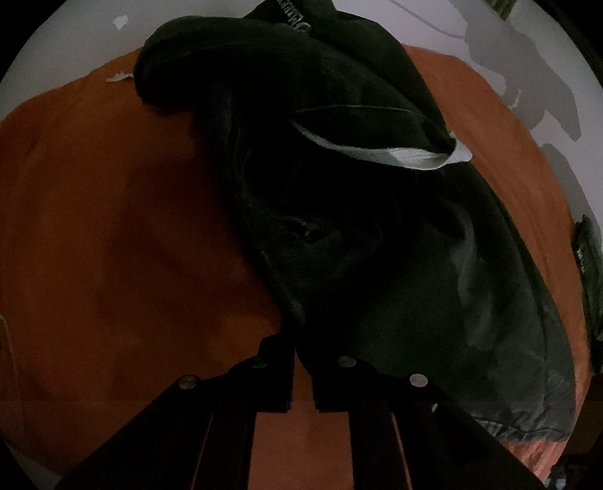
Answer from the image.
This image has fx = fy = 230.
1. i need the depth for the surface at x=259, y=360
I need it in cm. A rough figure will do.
10 centimetres.
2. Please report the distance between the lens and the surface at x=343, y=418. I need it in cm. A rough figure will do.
19 centimetres.
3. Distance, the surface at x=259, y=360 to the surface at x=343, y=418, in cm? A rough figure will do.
16 centimetres.
